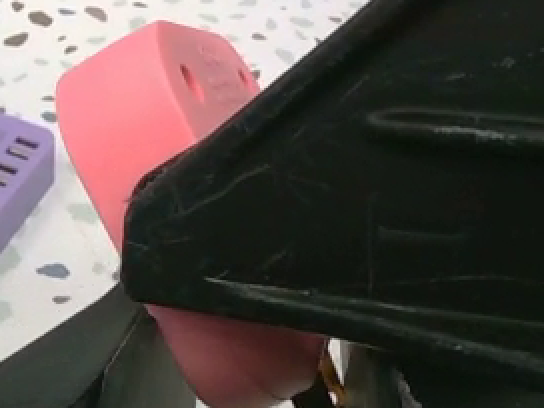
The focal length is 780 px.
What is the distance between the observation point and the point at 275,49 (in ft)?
1.90

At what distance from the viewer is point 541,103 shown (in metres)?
0.08

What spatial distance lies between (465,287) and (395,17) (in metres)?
0.03

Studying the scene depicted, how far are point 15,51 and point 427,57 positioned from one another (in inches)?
18.94

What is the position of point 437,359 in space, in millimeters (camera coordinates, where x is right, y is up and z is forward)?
(17, -16, 83)

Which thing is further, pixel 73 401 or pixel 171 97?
pixel 171 97

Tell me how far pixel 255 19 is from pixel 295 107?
0.54 m

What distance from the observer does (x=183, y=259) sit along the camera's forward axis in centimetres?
9.5

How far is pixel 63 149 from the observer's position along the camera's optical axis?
461mm

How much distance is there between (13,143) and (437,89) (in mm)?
367

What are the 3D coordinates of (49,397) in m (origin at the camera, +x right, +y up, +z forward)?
(-0.022, -0.019, 0.080)

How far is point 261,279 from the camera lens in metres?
0.09

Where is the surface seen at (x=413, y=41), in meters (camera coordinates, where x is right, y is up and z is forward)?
(0.015, 0.017, 0.080)

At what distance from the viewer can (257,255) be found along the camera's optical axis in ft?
0.30

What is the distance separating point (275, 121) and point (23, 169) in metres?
0.34

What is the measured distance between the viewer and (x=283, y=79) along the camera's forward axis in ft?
0.28

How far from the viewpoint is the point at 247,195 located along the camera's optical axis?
0.296 feet

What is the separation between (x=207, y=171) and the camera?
0.09 meters

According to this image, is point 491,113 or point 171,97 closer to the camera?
point 491,113
